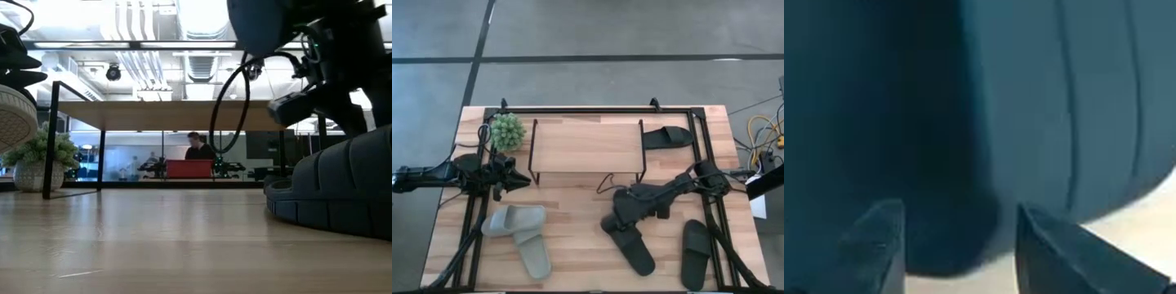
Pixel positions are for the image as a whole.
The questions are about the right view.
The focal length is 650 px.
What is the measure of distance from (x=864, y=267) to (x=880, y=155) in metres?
0.090

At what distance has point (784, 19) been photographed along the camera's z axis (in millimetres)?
156

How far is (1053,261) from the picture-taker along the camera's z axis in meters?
0.090

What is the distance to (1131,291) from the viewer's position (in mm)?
77

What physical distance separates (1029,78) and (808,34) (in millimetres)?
60

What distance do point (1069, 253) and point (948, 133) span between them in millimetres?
84

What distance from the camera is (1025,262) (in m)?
0.103

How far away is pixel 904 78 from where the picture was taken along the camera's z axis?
0.167 metres

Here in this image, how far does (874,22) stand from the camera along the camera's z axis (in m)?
0.165

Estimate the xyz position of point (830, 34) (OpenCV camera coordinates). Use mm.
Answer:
(-38, -29, 161)

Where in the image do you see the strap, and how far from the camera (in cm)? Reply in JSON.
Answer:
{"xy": [1079, 22], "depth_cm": 14.3}

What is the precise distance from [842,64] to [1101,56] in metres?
0.064

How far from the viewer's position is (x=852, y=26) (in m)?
0.163

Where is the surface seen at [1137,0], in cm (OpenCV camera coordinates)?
(3.6, -3.4, 15.2)

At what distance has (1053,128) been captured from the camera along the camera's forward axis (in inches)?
5.48
